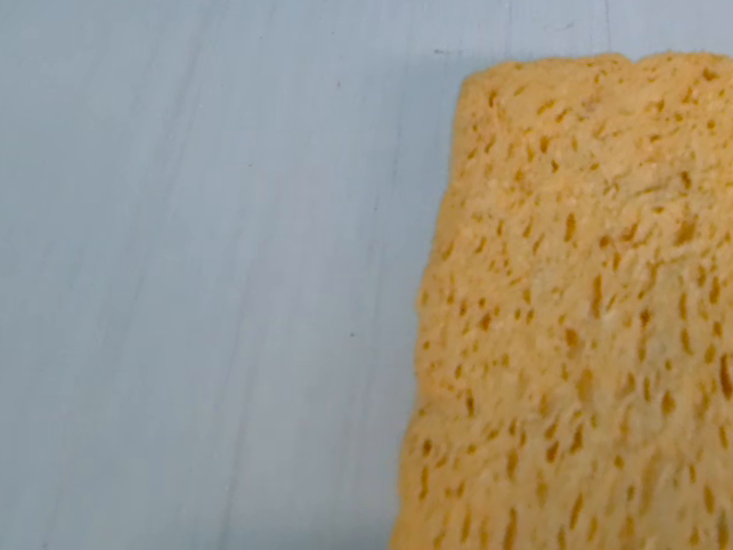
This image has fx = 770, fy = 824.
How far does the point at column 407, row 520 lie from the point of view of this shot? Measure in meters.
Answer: approx. 0.083 meters
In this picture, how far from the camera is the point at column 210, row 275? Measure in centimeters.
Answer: approx. 14.4 centimeters
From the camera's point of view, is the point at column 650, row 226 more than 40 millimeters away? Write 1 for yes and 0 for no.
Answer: 1
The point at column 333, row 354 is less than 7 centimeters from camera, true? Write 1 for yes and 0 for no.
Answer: 0
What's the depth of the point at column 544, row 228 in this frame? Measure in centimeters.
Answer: approx. 9.3 centimeters
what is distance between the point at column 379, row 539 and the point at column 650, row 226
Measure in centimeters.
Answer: approx. 5.9 centimeters
